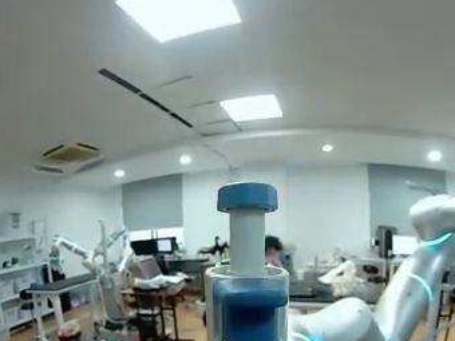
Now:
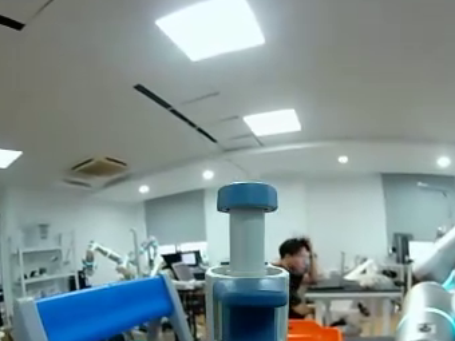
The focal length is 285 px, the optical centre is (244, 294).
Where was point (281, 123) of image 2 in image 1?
[261, 109]
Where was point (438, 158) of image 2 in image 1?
[429, 152]
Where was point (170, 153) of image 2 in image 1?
[144, 138]
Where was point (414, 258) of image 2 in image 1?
[397, 253]
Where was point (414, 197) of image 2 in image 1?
[400, 189]
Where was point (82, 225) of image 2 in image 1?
[55, 212]
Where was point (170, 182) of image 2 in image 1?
[146, 166]
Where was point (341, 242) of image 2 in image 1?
[321, 234]
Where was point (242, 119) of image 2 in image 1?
[219, 104]
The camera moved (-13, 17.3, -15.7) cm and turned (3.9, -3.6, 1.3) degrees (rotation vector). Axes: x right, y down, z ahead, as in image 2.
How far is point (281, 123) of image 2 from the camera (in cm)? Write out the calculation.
In image 1: (261, 109)
Lens distortion: too large to triangulate
Depth by eye ≈ 290.7 cm
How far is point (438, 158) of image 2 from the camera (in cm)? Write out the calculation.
In image 1: (429, 152)
Lens distortion: too large to triangulate
Depth by eye ≈ 355.8 cm
